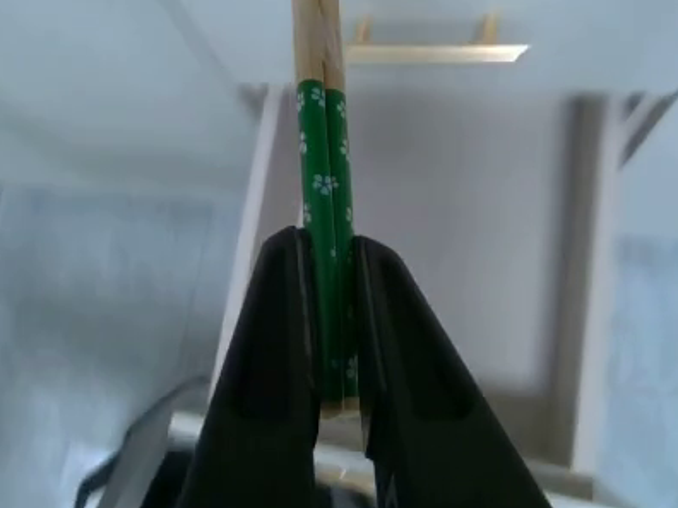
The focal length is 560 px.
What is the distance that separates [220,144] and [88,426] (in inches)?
29.58

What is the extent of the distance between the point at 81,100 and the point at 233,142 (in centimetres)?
20.0

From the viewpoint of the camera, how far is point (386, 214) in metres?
0.722

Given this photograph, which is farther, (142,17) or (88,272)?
(88,272)

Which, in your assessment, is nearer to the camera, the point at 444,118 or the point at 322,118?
the point at 322,118

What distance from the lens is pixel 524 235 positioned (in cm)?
69.3

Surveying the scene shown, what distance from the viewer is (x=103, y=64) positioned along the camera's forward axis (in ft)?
1.895

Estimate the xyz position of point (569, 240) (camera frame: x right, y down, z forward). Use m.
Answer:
(0.258, -0.015, 0.661)

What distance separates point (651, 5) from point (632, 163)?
12.62 inches

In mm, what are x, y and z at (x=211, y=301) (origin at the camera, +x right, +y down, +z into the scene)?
(-267, 99, 1150)

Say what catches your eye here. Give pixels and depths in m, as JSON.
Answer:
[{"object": "open drawer", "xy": [430, 199], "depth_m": 0.720}, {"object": "chopsticks", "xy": [319, 122], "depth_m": 0.137}]

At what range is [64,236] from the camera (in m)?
1.250

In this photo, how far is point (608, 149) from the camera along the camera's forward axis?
0.570 m

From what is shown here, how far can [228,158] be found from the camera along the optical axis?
829 millimetres

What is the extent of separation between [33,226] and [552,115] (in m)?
1.132

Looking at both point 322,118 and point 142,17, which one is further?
point 142,17

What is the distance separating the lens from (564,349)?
24.20 inches

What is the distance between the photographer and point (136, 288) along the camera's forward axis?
1192mm
